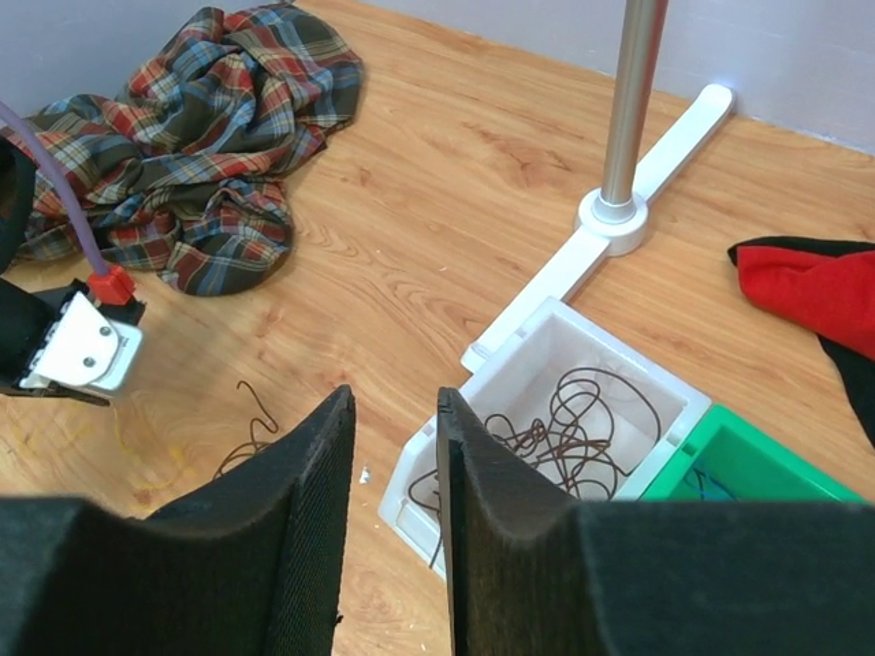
- lateral correction for the white bin at pixel [557, 345]: 9.8 cm right
